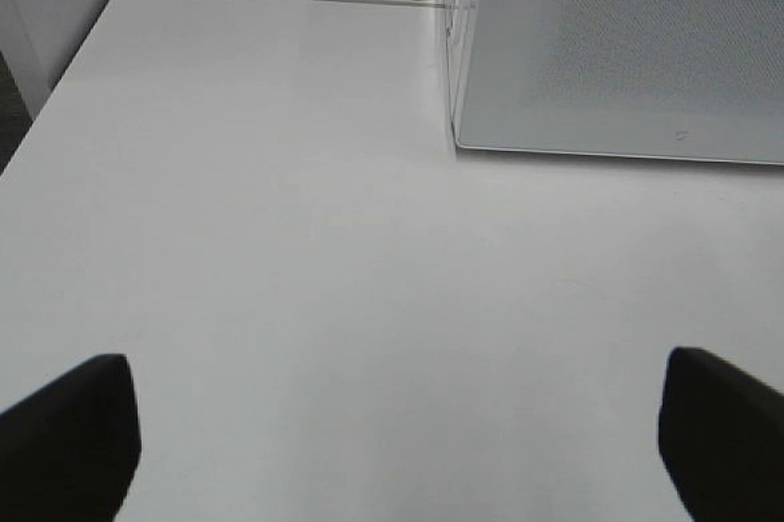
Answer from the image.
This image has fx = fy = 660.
TCP vertical move in camera frame for the microwave at x=647, y=44: Up
the microwave at x=647, y=44 lateral side vs the fingertips: Right
jaw tips to the microwave at x=647, y=44 forward along the tool axis: 34.0 cm
